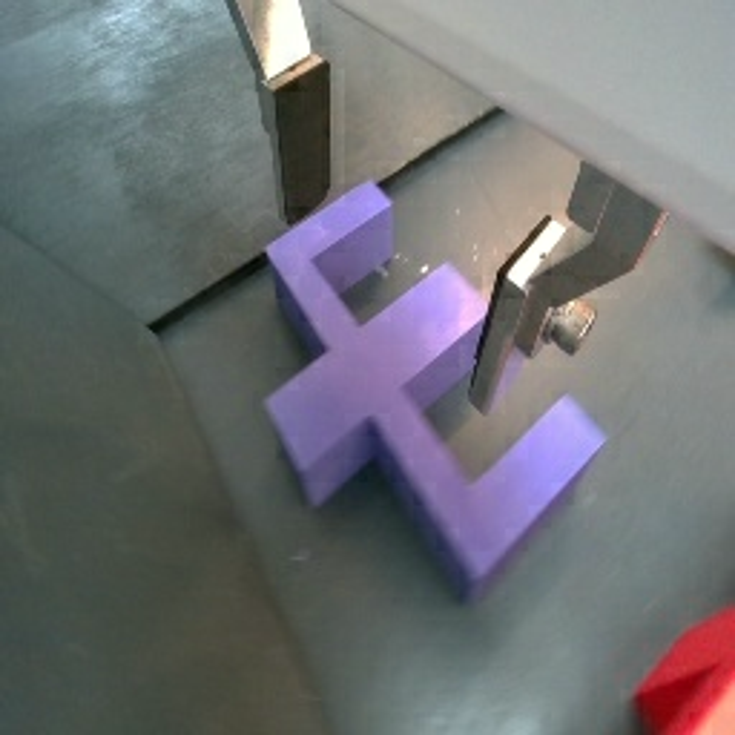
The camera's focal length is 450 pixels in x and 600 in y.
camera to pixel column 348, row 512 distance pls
about 19.7 centimeters

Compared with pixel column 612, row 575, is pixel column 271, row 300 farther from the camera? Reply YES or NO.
YES

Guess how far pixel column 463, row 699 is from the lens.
about 16.4 centimeters

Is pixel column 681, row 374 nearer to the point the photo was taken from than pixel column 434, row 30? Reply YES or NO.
NO

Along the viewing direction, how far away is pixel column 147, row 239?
about 23.9 centimeters

